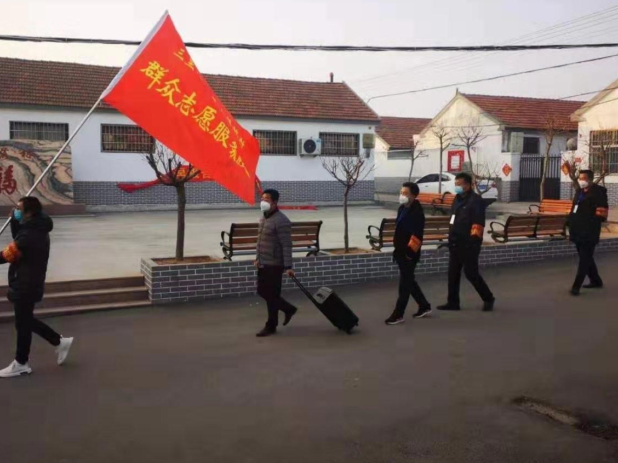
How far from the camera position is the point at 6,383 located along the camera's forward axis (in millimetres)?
4979

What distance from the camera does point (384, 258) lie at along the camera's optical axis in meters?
9.38

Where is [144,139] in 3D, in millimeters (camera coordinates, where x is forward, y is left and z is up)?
(22449, 6507, 3648)

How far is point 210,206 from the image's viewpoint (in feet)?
77.5

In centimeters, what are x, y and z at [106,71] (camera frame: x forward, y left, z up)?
(2404, 865, 680)

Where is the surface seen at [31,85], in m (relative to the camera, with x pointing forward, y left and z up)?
(21.68, 10.72, 5.64)

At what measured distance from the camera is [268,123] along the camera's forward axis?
25.3 meters

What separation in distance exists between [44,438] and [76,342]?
7.63 ft

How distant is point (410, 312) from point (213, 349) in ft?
9.02

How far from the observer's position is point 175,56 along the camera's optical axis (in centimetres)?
651

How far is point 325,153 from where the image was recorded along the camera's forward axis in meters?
26.5

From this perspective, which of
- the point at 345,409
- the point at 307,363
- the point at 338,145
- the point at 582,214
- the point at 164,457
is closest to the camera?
the point at 164,457

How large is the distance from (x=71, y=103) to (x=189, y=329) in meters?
17.9

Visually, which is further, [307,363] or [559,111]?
[559,111]

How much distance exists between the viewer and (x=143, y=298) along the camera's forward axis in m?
7.93

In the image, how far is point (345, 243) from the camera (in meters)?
9.65

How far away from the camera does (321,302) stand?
6.45m

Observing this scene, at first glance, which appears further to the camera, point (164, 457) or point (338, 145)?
point (338, 145)

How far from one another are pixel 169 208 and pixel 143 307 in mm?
15916

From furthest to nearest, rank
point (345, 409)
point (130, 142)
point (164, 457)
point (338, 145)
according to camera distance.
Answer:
point (338, 145)
point (130, 142)
point (345, 409)
point (164, 457)

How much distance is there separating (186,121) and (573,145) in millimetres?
23918

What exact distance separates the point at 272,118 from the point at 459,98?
460 inches

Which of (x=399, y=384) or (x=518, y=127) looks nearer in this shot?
(x=399, y=384)
